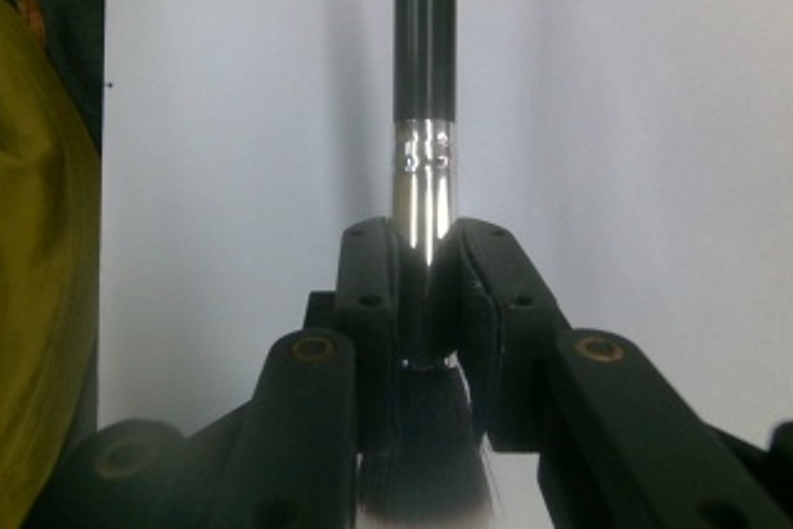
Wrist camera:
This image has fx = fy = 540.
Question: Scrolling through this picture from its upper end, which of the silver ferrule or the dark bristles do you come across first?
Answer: the silver ferrule

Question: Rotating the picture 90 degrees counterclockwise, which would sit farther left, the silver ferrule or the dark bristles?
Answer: the silver ferrule

